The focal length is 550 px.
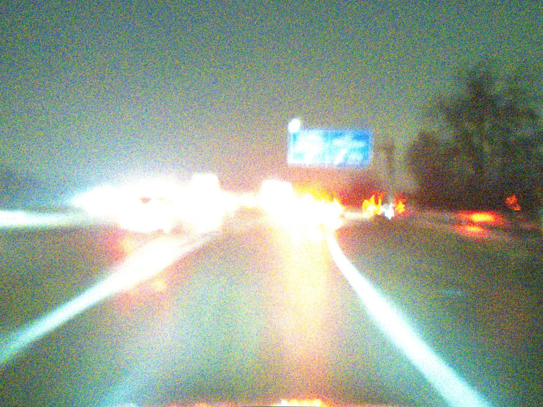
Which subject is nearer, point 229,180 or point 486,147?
point 486,147

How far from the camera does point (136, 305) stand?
26.5 feet

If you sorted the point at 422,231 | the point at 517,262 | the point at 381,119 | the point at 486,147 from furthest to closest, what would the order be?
1. the point at 381,119
2. the point at 486,147
3. the point at 422,231
4. the point at 517,262

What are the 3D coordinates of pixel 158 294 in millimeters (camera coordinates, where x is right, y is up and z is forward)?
(-1867, -1432, 9049)

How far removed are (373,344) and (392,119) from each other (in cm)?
4993

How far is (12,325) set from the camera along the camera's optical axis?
6.83 m

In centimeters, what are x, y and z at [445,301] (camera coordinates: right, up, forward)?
(273, -147, 859)

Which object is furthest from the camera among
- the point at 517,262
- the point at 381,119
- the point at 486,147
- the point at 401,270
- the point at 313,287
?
the point at 381,119

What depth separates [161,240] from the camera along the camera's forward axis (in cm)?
2129

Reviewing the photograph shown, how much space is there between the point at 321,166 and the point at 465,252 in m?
37.3

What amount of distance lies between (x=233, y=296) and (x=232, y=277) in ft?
6.96

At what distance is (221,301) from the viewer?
8452 mm

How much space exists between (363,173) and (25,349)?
50.6m

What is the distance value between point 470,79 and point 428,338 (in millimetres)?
31997

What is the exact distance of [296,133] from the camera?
55.2 m

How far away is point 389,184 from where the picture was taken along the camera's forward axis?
54.8m

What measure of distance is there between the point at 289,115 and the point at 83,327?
49.4 m

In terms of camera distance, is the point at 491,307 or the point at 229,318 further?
the point at 491,307

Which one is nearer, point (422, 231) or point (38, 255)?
point (38, 255)

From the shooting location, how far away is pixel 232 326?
677 cm

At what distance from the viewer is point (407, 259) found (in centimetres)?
1530

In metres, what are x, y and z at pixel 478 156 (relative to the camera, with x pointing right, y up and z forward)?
(13.29, 2.85, 35.08)

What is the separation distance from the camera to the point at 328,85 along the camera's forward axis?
5422 centimetres
